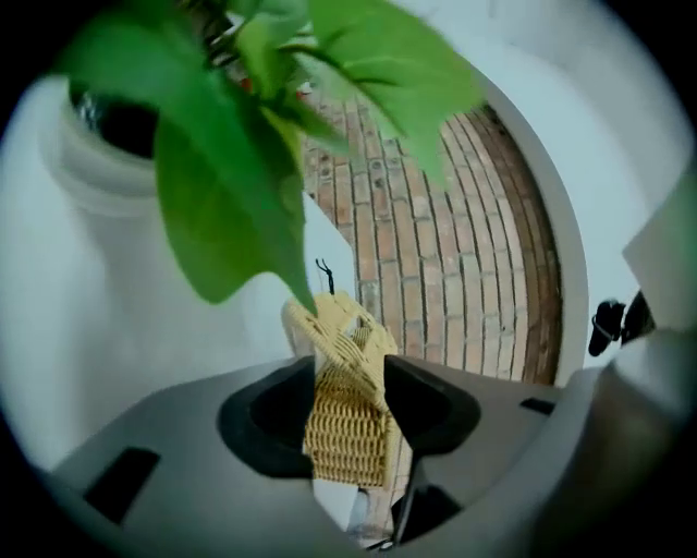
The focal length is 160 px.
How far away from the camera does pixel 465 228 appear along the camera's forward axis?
40.4cm

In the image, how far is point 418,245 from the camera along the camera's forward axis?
428 mm

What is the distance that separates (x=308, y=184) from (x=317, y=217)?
1.264ft

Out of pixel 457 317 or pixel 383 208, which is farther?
pixel 383 208

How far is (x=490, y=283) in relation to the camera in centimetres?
37.5

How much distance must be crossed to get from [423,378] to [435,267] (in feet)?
1.342

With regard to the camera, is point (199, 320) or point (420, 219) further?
point (420, 219)

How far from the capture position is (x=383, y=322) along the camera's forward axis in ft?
1.396

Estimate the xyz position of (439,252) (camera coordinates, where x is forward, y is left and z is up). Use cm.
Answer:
(41.4, -24.6, 6.8)

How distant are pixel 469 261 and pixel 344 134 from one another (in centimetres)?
62.5

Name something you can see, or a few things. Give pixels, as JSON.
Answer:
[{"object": "wicker", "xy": [346, 359]}]

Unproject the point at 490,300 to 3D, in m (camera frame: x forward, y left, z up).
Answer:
(0.371, -0.391, -0.064)

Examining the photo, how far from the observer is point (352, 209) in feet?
1.559

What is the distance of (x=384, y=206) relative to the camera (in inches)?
17.98

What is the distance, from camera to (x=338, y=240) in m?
0.316

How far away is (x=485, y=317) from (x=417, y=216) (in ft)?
1.125

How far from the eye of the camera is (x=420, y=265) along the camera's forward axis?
42.1cm
